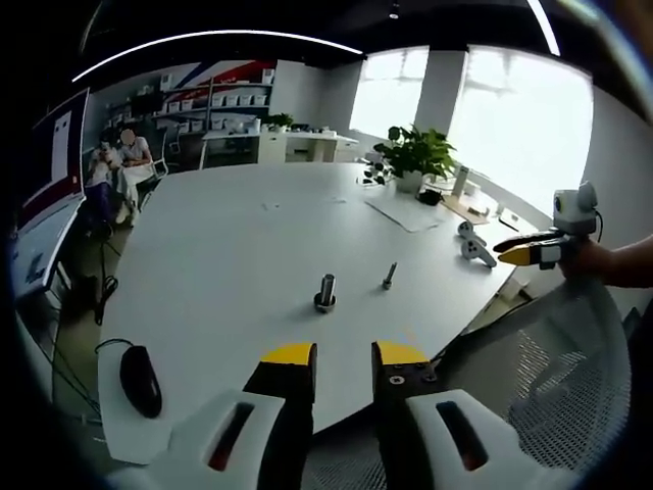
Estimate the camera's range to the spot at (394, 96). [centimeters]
309cm
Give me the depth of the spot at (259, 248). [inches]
18in
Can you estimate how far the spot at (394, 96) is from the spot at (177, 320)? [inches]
165in
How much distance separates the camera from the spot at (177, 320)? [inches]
11in
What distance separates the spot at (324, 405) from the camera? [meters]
0.22m
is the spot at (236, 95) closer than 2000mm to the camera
no
